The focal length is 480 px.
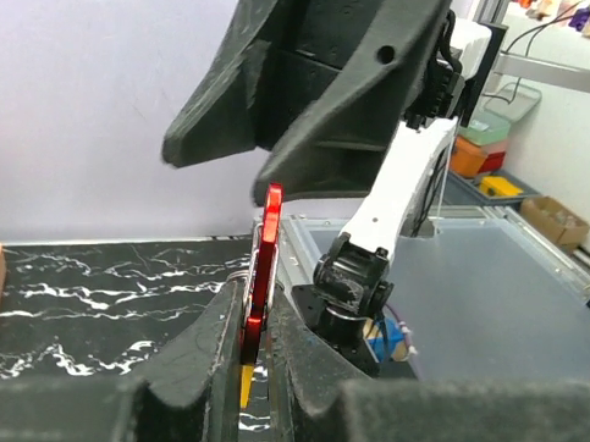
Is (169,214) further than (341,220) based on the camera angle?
No

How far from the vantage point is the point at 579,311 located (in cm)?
79.3

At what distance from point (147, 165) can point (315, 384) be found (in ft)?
2.255

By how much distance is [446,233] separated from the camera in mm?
932

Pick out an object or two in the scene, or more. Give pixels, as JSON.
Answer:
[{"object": "red keyring", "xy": [269, 249]}, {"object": "small yellow key", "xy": [247, 386]}]

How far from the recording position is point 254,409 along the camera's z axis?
51.8 cm

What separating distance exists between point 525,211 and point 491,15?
2158 mm

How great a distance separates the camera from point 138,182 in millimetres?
727

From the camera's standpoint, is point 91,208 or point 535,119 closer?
point 91,208

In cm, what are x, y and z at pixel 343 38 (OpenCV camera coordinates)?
(2.2, -8.5, 22.8)

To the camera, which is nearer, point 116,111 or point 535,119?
point 116,111

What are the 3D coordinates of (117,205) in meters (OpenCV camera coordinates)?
(-0.279, -0.024, 0.737)

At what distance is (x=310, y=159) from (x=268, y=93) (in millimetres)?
67

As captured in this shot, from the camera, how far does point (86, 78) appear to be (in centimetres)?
62.5

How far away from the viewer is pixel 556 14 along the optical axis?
2.823m

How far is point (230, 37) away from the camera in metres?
0.212

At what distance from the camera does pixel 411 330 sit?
2.229 ft

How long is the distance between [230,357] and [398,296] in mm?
678
